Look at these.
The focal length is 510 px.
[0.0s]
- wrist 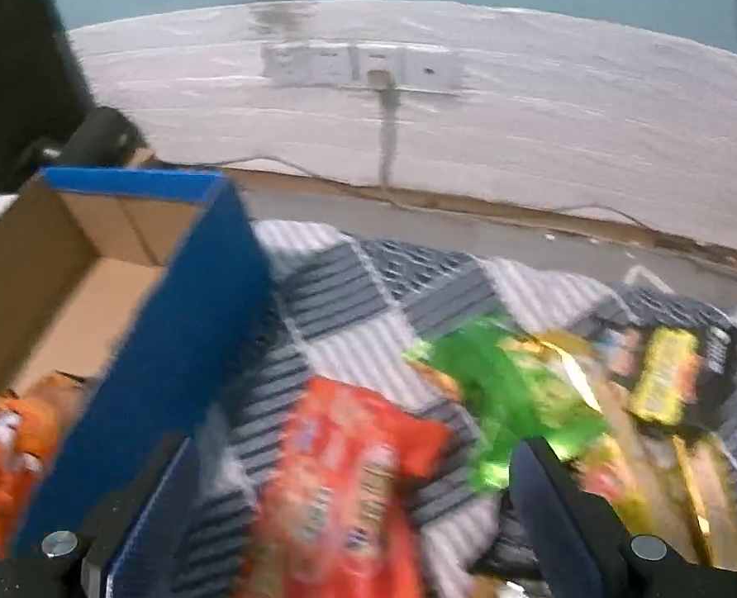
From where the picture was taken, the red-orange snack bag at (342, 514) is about 10.1 inches away.
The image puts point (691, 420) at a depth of 9.7 inches.
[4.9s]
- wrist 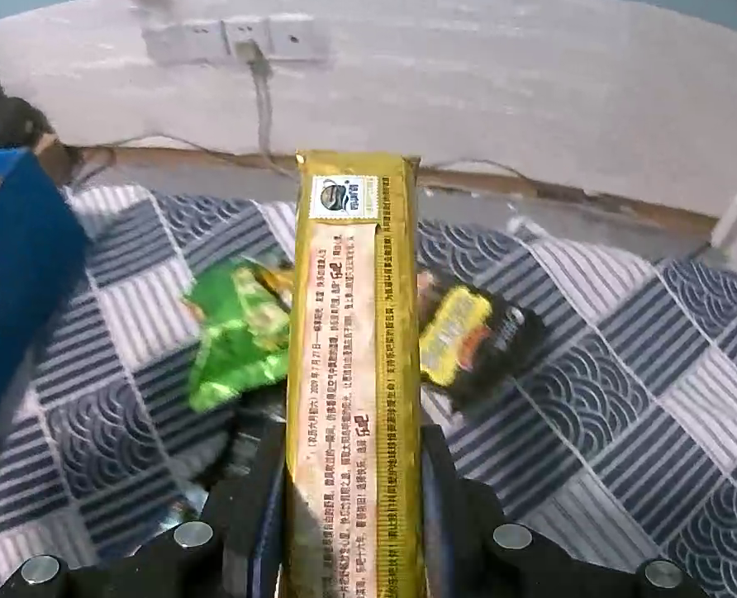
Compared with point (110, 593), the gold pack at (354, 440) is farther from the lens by 1.6 inches.
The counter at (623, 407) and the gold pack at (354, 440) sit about 10.8 inches from each other.
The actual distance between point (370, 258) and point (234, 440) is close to 7.5 inches.
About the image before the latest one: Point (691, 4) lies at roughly 20.5 inches from the camera.
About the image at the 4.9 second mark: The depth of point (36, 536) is 9.9 inches.
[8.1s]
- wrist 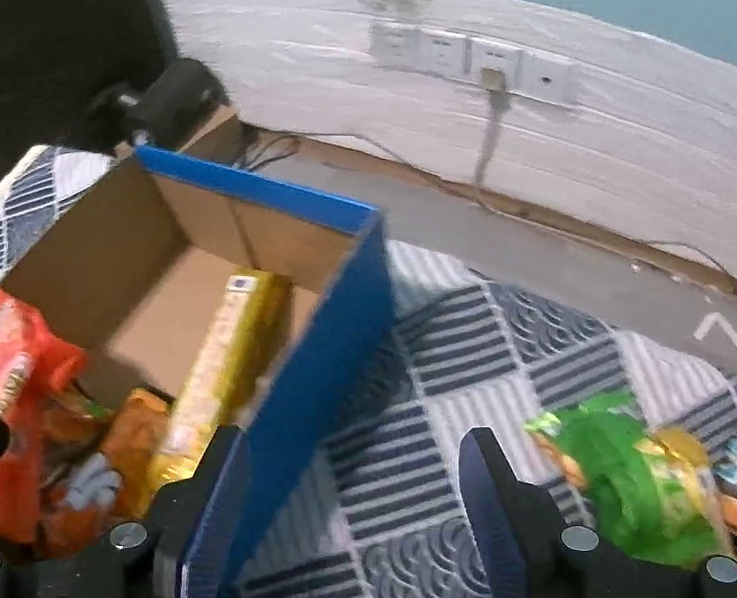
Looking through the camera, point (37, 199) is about 19.8 inches away.
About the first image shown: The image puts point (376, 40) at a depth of 29.7 inches.
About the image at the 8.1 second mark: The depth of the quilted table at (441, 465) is 11.9 inches.
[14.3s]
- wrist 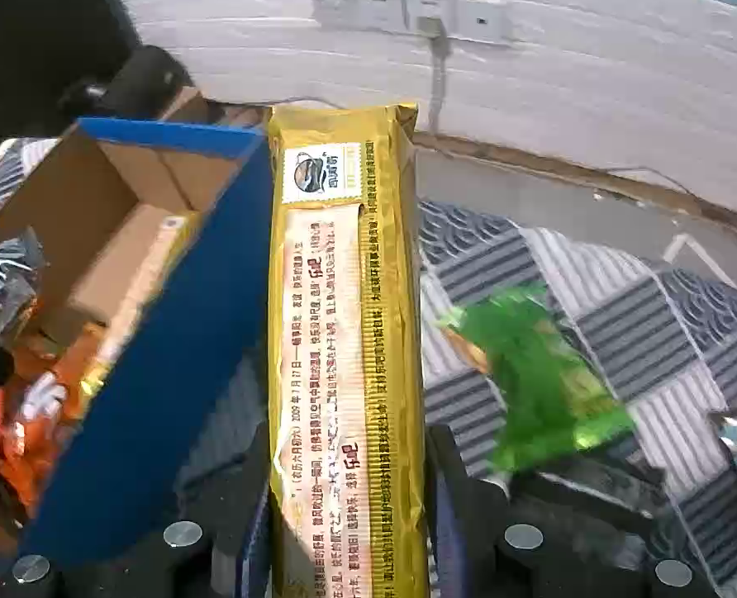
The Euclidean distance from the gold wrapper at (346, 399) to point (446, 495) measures 1.1 inches.
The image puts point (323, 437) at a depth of 3.9 inches.
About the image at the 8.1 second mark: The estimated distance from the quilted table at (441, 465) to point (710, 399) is 8.0 inches.
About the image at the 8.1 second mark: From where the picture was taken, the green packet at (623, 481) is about 9.3 inches away.
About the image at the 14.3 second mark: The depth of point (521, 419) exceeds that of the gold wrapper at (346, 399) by 6.0 inches.
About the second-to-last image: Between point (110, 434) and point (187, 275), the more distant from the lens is point (187, 275).
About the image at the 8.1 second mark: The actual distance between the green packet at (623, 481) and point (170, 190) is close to 15.0 inches.
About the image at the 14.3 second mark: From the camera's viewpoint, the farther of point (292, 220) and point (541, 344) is point (541, 344).
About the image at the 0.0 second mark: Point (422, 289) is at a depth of 14.7 inches.
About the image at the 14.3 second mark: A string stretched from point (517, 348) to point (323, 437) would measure 7.6 inches.
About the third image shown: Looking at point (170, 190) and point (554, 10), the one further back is point (554, 10).
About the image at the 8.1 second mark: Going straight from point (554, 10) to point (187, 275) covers 23.6 inches.
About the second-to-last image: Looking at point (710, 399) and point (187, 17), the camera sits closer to point (710, 399).
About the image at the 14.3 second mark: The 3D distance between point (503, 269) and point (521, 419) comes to 5.2 inches.
